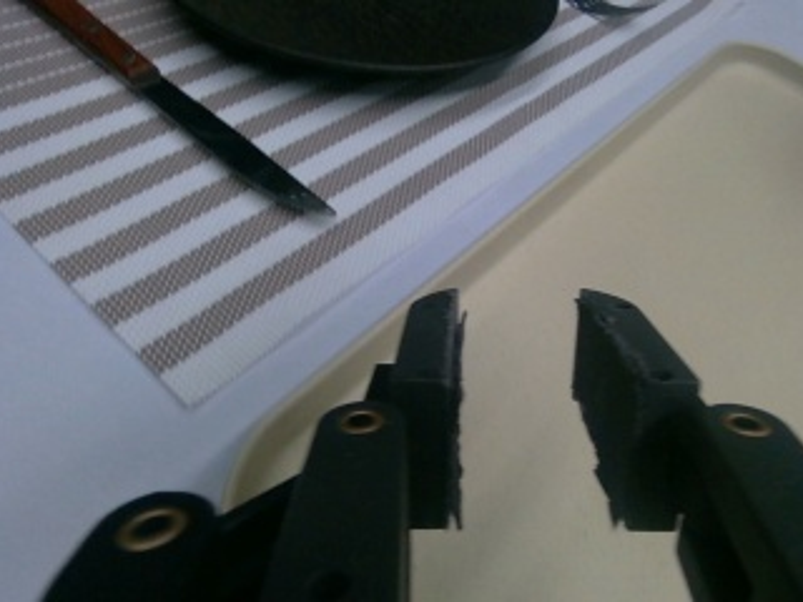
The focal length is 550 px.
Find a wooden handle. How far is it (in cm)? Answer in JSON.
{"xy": [96, 38], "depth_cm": 22.6}
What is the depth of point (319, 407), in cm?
15.5
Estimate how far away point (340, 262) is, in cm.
19.3
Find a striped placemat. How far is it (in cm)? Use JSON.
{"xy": [204, 272], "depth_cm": 18.0}
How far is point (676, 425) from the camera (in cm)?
7.6
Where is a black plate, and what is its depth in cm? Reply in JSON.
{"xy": [377, 36], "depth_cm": 26.1}
